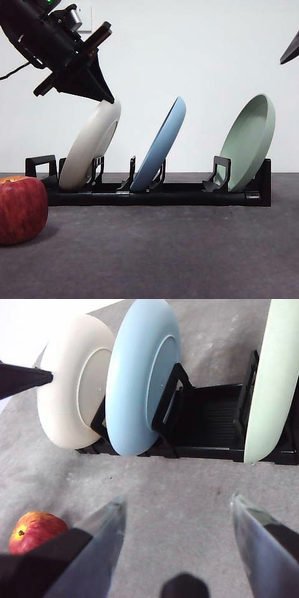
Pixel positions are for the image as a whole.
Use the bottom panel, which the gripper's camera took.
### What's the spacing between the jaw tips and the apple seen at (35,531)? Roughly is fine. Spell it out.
Thirty-three centimetres.

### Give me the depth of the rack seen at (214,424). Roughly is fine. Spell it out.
Thirty-nine centimetres.

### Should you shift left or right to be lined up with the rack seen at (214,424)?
Right.

